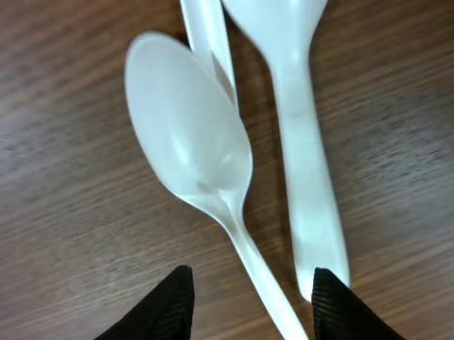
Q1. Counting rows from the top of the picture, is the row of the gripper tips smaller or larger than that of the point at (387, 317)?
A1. smaller

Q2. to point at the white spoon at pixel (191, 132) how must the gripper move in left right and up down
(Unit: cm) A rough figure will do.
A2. left: 2, then up: 4

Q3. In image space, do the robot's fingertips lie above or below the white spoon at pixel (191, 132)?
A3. below

